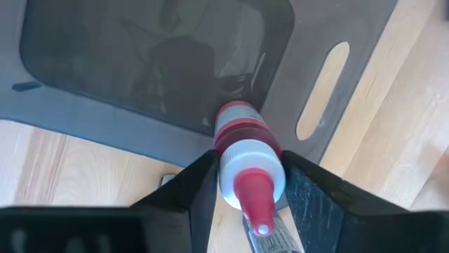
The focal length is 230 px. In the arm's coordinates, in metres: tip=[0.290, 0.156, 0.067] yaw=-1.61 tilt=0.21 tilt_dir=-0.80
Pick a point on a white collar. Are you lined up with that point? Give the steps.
White collar: at (247, 163)
Spot straight below the gripper: (247, 165)
Offset right in the picture ≈ -0.003 m
Offset up in the picture ≈ 0.007 m
Picture right, in the arm's axes = (cos(yaw), sin(yaw)) = (cos(-1.61), sin(-1.61)) = (-0.039, -0.999)
Picture up, in the arm's axes = (-sin(yaw), cos(yaw)) = (0.999, -0.039)
Move = offset right × picture right + offset up × picture up = -0.003 × (-0.039, -0.999) + 0.007 × (0.999, -0.039) = (0.007, 0.003) m
Goal = tip + move = (0.290, 0.156) + (0.007, 0.003) = (0.297, 0.159) m
Distance to move = √(0.007² + 0.003²) = 0.008 m
Lined up (within 0.02 m)? 0.008 < 0.02, so yes
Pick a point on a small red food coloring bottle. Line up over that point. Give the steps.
Small red food coloring bottle: at (242, 133)
Spot straight below the gripper: (247, 165)
Offset right in the picture ≈ -0.002 m
Offset up in the picture ≈ 0.014 m
Picture right, in the arm's axes = (cos(yaw), sin(yaw)) = (cos(-1.61), sin(-1.61)) = (-0.039, -0.999)
Picture up, in the arm's axes = (-sin(yaw), cos(yaw)) = (0.999, -0.039)
Move = offset right × picture right + offset up × picture up = -0.002 × (-0.039, -0.999) + 0.014 × (0.999, -0.039) = (0.014, 0.001) m
Goal = tip + move = (0.290, 0.156) + (0.014, 0.001) = (0.304, 0.157) m
Distance to move = √(0.014² + 0.001²) = 0.014 m
Lined up before the move (within 0.02 m)? 0.014 < 0.02, so yes
